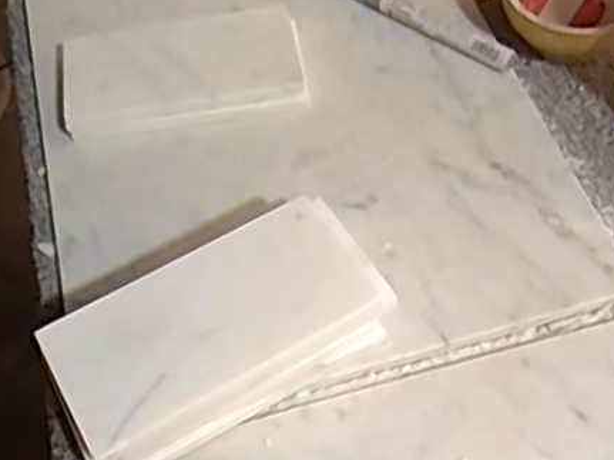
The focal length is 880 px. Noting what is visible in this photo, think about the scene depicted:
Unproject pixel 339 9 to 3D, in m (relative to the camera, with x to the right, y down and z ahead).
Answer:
(0.023, -0.155, 0.613)

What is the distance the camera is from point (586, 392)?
0.444 metres

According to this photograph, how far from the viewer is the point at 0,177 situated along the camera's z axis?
1644 millimetres

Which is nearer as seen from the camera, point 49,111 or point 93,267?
point 93,267

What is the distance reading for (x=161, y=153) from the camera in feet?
1.789

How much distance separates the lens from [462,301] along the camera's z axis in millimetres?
478

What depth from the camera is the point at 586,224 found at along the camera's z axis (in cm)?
50.4

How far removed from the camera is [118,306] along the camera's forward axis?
0.433 meters

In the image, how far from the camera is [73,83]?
56.0 centimetres

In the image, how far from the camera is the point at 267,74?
0.556 meters

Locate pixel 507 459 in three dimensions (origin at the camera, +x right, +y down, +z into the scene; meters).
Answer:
(0.098, 0.112, 0.428)

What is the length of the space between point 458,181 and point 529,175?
0.140 feet

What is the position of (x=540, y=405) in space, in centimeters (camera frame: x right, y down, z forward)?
(11.8, 8.8, 44.2)

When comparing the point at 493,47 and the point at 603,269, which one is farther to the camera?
the point at 493,47

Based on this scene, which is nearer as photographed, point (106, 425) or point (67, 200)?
point (106, 425)

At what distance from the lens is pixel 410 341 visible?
0.465m

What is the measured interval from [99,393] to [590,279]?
0.265 metres

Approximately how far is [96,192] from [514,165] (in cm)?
25.3

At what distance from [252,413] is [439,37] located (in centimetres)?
29.0

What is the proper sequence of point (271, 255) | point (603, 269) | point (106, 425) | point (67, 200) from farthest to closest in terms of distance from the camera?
point (67, 200)
point (603, 269)
point (271, 255)
point (106, 425)

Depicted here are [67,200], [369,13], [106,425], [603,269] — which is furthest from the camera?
[369,13]

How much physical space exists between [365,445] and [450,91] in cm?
24.3

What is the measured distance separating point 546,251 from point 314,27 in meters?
0.229
